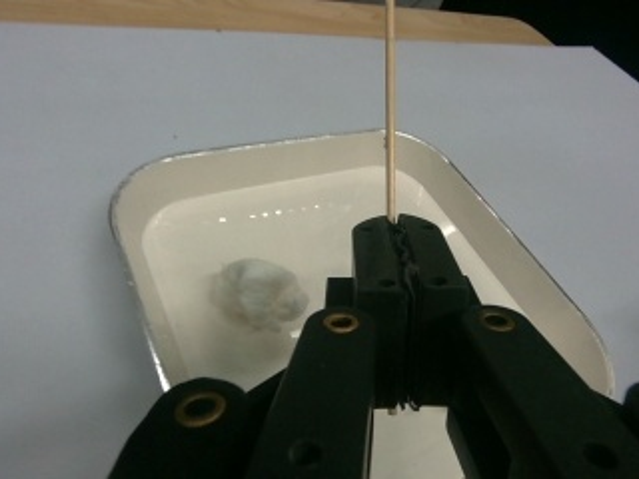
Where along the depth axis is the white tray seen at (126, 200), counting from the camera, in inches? 6.1
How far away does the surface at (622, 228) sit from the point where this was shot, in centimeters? 24.3
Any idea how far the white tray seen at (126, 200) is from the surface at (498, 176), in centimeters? 19.4
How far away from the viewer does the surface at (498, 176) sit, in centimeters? 24.5
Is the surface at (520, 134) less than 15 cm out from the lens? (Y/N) N
